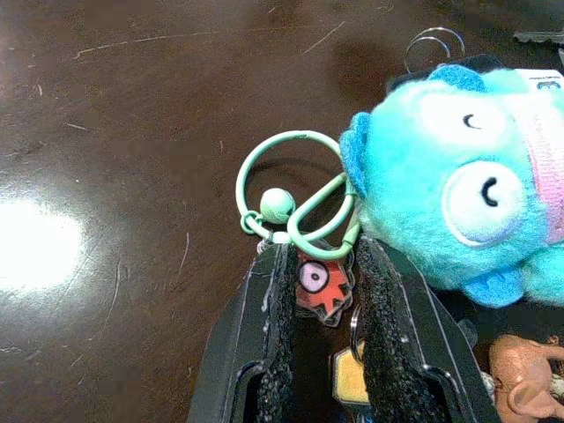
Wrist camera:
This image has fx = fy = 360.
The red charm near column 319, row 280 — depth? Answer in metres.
Maybe 0.119 m.
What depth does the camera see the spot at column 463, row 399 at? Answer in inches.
About 2.4 in from the camera.
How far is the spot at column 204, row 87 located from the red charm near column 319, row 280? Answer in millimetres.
Estimated: 96 mm.
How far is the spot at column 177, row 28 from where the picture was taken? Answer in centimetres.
The depth is 16.9 cm.
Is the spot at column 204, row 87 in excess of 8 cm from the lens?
Yes.
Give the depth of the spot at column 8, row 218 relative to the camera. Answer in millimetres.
It's 117 mm away.
